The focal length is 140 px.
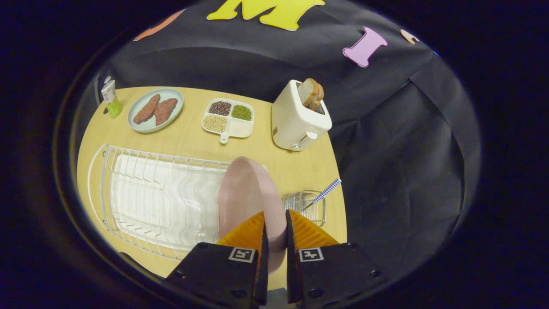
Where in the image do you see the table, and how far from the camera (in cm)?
[188, 141], 32.8 cm

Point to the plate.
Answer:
[244,193]

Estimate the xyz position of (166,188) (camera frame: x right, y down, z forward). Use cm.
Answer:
(-27.0, 8.4, 24.3)

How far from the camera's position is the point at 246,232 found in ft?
0.320

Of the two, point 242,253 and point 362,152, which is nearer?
point 242,253

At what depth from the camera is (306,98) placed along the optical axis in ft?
1.133

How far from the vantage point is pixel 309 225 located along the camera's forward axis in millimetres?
109

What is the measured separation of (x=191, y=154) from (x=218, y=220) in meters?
0.206

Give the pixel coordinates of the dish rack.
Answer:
(158, 201)

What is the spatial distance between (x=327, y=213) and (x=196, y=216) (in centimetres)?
40.8

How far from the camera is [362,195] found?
71.9 cm

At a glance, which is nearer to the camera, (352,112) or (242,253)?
(242,253)

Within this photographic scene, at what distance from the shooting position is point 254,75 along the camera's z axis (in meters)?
0.448

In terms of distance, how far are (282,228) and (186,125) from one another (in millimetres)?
415

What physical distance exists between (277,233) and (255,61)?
1.875 feet

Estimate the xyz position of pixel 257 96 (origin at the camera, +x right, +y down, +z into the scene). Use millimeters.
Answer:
(-92, -318, 561)

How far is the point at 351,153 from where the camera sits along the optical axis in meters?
0.818

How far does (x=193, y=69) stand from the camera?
1.128 ft

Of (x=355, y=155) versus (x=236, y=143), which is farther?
(x=355, y=155)

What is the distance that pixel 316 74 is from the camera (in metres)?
0.469
